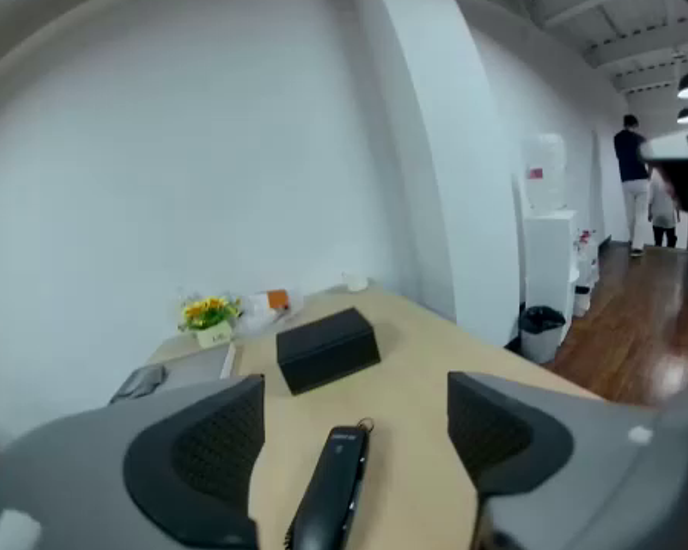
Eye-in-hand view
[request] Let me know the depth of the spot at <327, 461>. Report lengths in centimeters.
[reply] Approximately 24.9cm
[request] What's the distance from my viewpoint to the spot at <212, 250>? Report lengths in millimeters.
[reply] Approximately 889mm
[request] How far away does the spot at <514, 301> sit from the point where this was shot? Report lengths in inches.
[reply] Approximately 45.1in
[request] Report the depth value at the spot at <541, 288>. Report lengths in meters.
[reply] Approximately 1.175m
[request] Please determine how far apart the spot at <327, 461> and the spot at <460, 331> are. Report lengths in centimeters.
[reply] Approximately 41.5cm
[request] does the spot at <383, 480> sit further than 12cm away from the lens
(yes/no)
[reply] Yes
